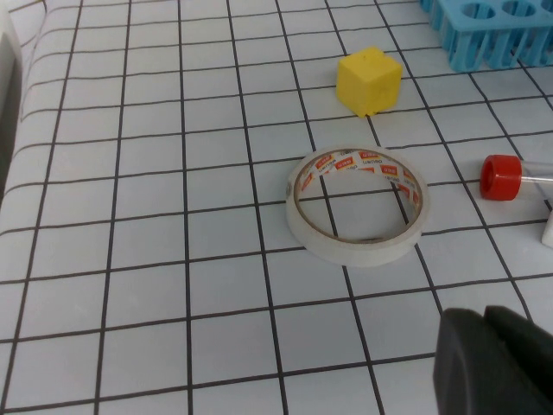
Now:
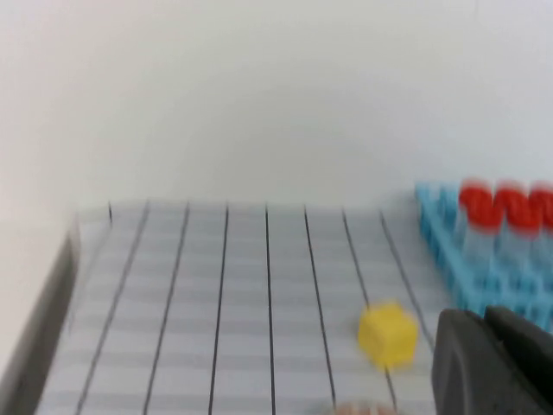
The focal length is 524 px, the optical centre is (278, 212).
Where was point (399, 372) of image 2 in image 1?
[382, 118]
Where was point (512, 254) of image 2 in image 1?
out of view
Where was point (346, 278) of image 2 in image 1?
[320, 28]
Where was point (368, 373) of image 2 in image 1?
[349, 122]
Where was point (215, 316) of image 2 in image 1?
[177, 85]
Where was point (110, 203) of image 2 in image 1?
out of view
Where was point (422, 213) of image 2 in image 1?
out of view
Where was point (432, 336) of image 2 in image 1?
[417, 78]
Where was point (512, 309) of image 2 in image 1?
[506, 33]
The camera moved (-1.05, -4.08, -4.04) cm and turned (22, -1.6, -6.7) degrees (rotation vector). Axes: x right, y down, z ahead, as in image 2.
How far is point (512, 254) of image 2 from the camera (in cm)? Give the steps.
Same point in image 1: out of view, so can't triangulate
Depth ≈ 52.0 cm
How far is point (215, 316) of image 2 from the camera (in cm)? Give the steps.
Same point in image 1: (177, 85)
Lens distortion: small
With the camera's turn undone = (177, 85) rotated by (-22, 1.6, 6.7) degrees = (198, 279)
Shift in y = 279 − 316 = -37 px
Pixels from centre = 279 − 212 = 67 px
Depth = (focal length × move down − pixels from centre × move ahead) ÷ shift = (524 × (-4.08) − 67 × (-4.04)) ÷ (-37) = (-2137.92 − (-270.68)) ÷ (-37) = -1867.24 ÷ (-37) = 50.5 cm
